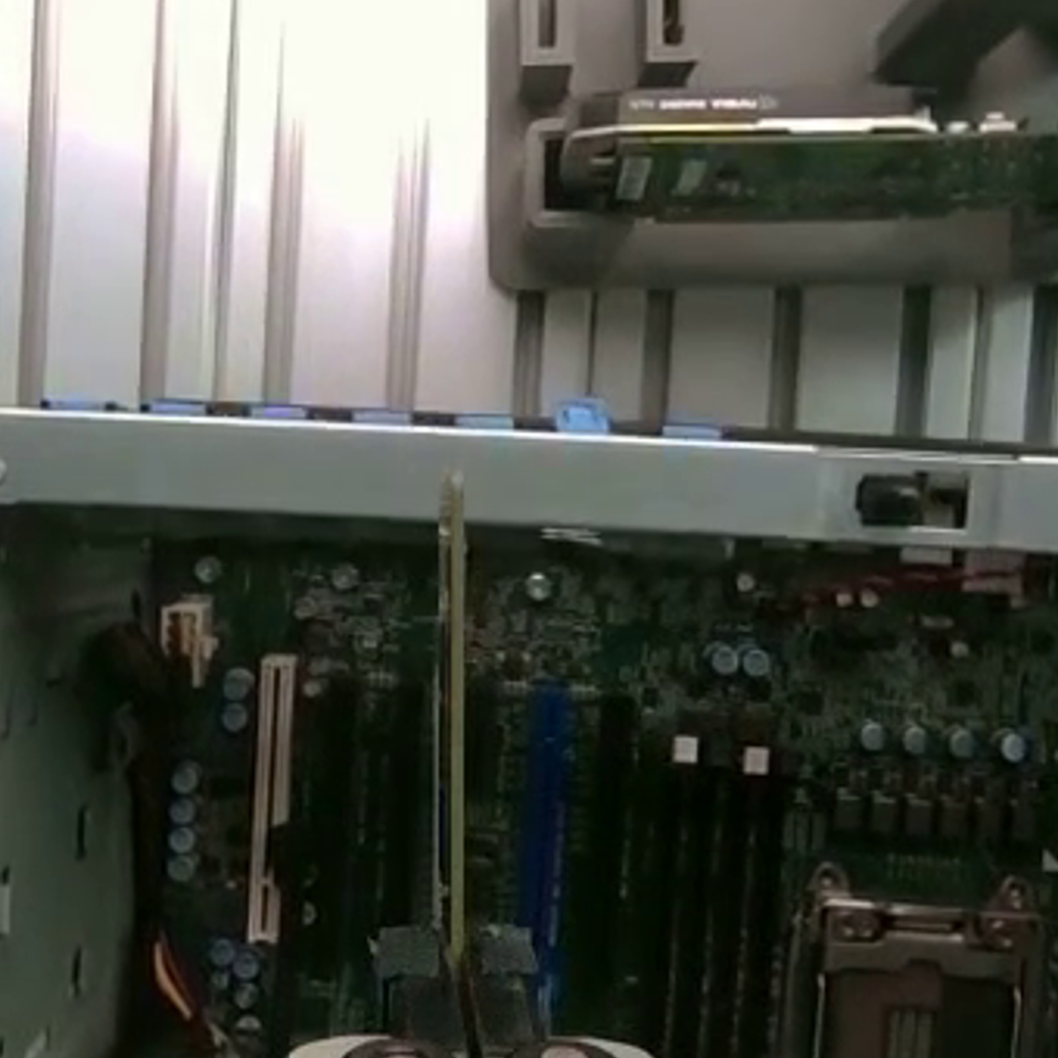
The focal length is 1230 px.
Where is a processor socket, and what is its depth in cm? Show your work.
Pixel: (919, 1000)
Opposite edges: (792, 982), (1040, 1003)
Size in the image = √((1040 - 792)² + (1003 - 982)²) = 249 px
Physical size ≈ 7.4 cm
Depth = focal length · physical size / size in the image = 1230 · 7.4 / 249 = 36.6 cm
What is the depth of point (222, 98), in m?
0.38
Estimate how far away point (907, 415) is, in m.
0.38
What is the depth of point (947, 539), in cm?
21.8
